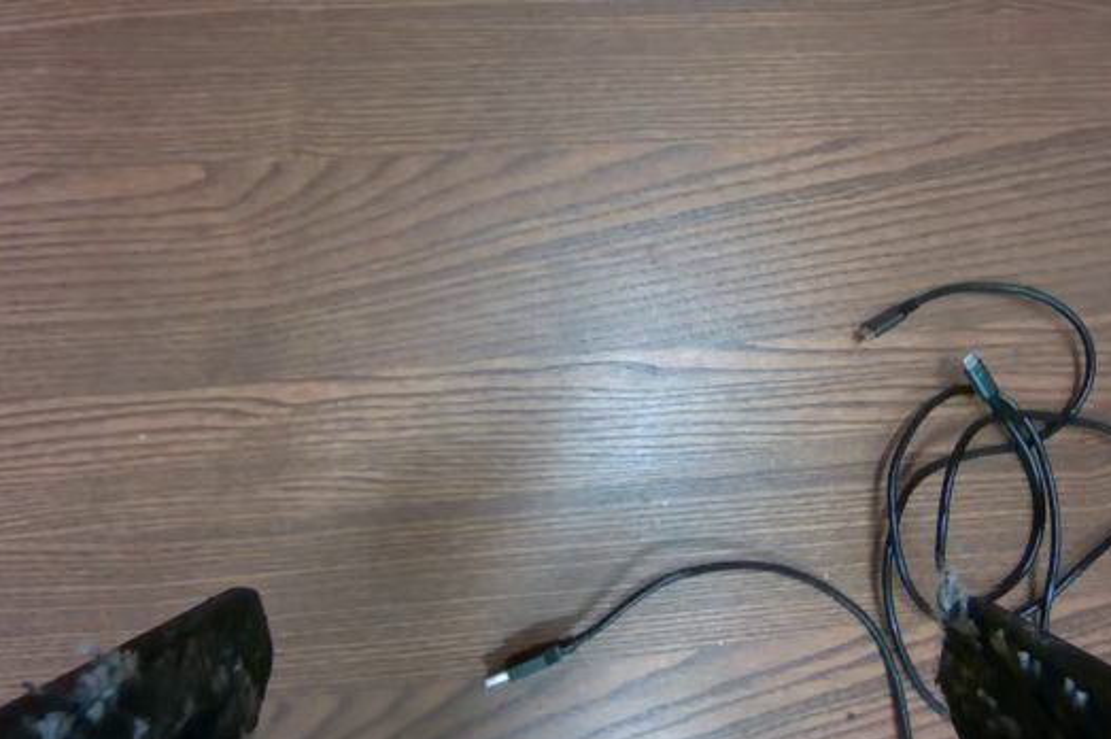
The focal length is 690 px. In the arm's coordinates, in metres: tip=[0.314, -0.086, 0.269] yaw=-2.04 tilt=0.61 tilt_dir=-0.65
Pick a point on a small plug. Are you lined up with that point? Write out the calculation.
Small plug: pixel (547, 655)
Where the gripper would land if lowered straight down: (544, 520)
Offset right in the image ≈ 0.002 m
Offset up in the image ≈ -0.066 m
Image right, in the arm's axes = (cos(yaw), sin(yaw)) = (cos(-2.04), sin(-2.04)) = (-0.452, -0.892)
Image up, in the arm's axes = (-sin(yaw), cos(yaw)) = (0.892, -0.452)
Move = offset right · image right + offset up · image up = 0.002 · (-0.452, -0.892) + (-0.066) · (0.892, -0.452) = (-0.060, 0.028) m
New position = tip + move = (0.314, -0.086) + (-0.060, 0.028) = (0.254, -0.058) m
Distance to move = √((-0.060)² + 0.028²) = 0.066 m
Lined up (within 0.02 m)? 0.066 ≥ 0.02, so no
